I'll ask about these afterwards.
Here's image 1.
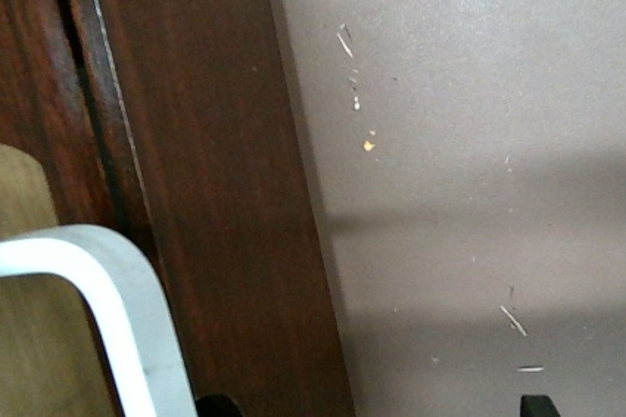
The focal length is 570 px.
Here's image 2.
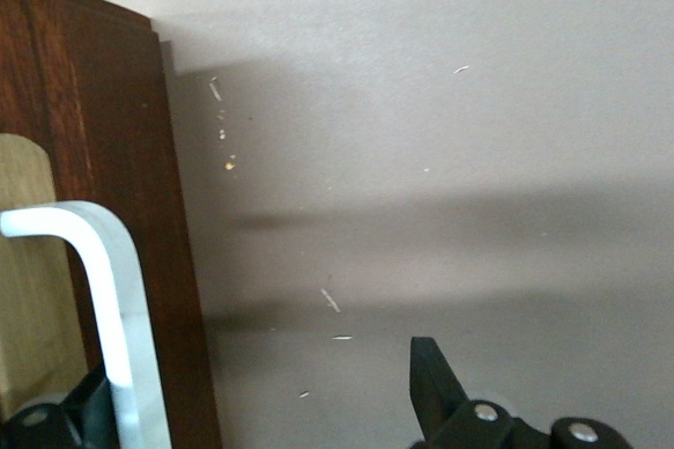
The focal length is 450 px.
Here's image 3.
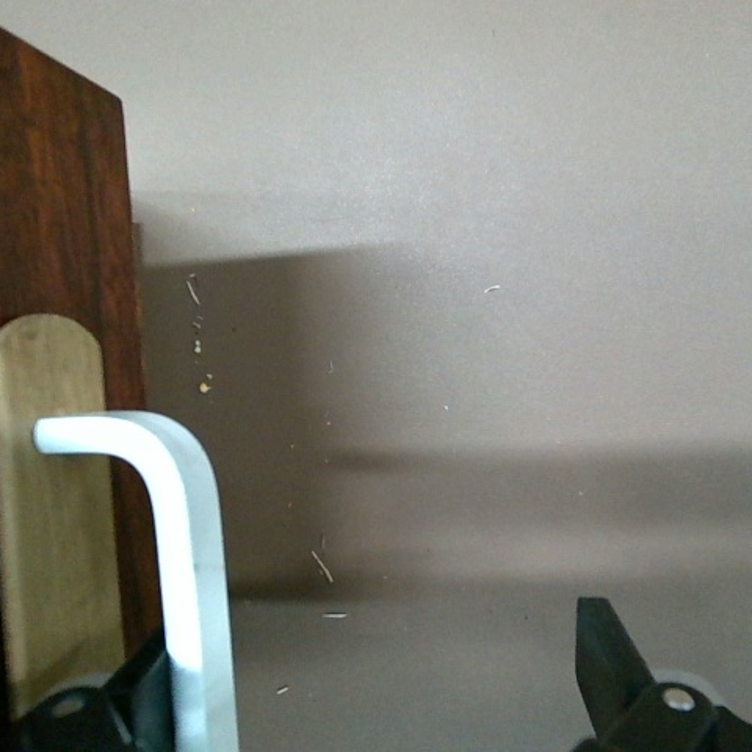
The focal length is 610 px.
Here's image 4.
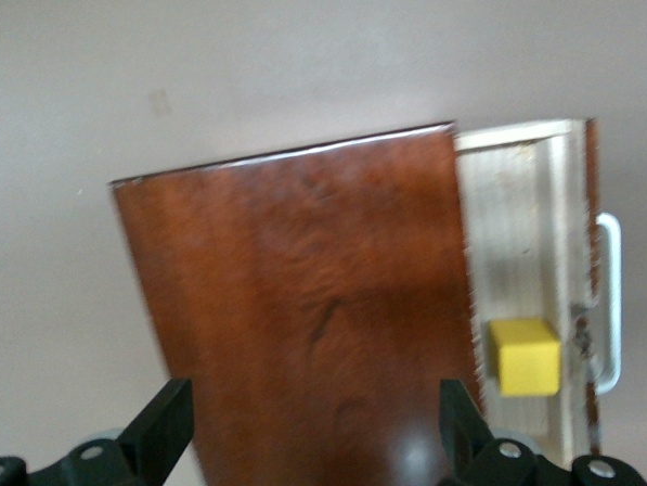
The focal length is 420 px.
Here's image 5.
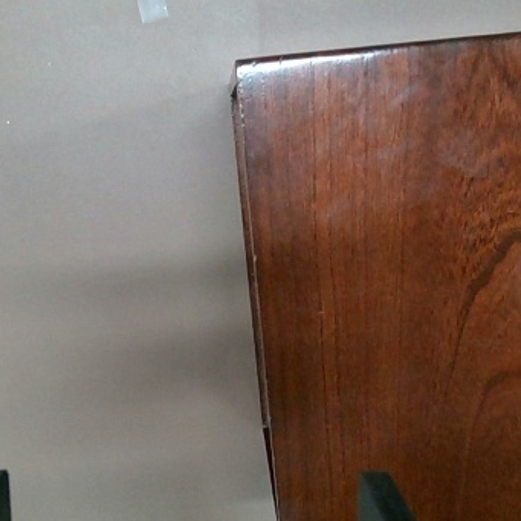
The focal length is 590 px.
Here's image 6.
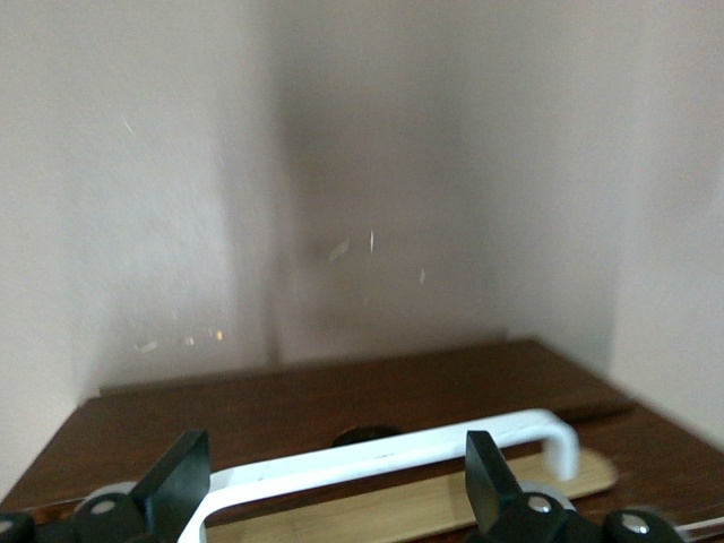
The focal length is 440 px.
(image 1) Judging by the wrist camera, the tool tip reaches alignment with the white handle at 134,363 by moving up.
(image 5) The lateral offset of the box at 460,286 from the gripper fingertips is 6.1 inches to the right.
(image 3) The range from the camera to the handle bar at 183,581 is 4.6 inches.
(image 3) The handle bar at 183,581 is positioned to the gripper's left.
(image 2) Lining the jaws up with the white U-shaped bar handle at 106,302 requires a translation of 1.7 inches to the left and 1.3 inches up.
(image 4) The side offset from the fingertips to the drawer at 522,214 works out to 6.7 inches to the right.
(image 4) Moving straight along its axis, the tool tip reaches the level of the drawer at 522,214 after 8.5 inches.
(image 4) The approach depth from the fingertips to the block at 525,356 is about 7.1 inches.
